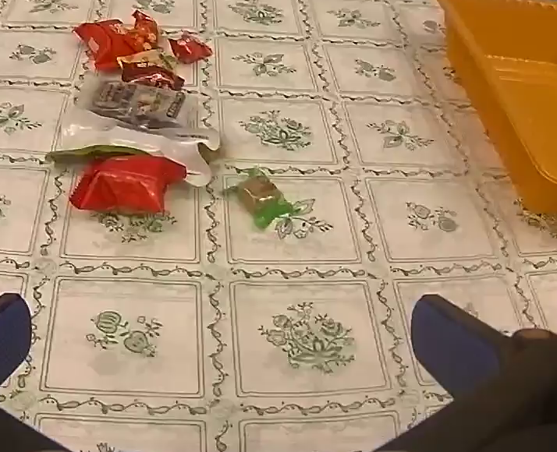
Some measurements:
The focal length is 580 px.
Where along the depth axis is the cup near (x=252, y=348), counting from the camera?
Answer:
Not in frame.
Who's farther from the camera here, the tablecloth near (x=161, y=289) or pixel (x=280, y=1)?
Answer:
Pixel (x=280, y=1).
